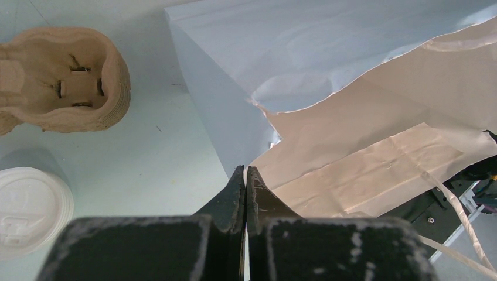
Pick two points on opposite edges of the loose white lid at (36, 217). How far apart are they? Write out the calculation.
Physical size ≈ 8.6 cm
Opposite edges: (36, 169), (36, 249)
Size in pixels = 249 − 169 = 80 px
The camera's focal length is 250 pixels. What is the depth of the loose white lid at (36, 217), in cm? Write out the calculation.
Depth = focal length × physical size / size in pixels = 250 × 8.6 / 80 = 26.9 cm
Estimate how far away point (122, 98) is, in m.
0.276
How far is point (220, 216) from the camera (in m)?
0.076
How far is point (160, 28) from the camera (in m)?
0.361
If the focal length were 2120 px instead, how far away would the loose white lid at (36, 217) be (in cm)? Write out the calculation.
Depth = focal length × physical size / size in pixels = 2120 × 8.6 / 80 = 227.9 cm
